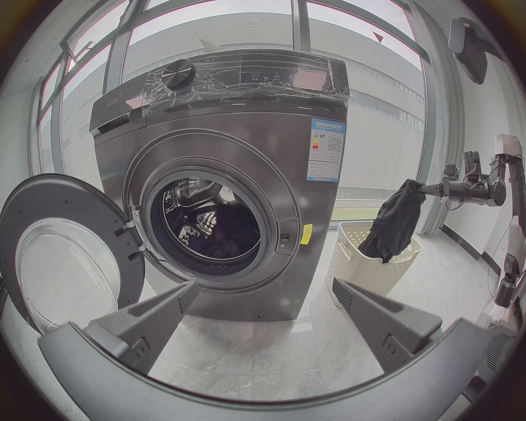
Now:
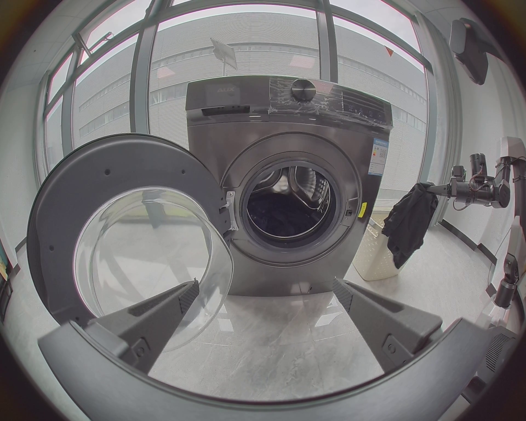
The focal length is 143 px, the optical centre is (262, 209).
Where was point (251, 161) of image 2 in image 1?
[143, 176]
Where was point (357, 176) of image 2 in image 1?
[287, 184]
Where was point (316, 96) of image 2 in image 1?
[198, 75]
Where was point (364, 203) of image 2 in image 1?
[307, 225]
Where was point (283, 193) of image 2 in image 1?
[231, 204]
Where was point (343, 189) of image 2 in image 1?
[268, 204]
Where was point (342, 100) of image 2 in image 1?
[240, 68]
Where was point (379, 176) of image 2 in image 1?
[330, 182]
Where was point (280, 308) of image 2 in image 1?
[225, 333]
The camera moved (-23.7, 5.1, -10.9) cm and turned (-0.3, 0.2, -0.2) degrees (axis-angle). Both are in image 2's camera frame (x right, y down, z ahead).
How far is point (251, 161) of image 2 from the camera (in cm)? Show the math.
In image 1: (143, 176)
Lens distortion: too large to triangulate
Depth ≈ 36.1 cm
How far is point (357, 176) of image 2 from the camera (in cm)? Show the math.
In image 1: (287, 184)
Lens distortion: too large to triangulate
Depth ≈ 36.9 cm
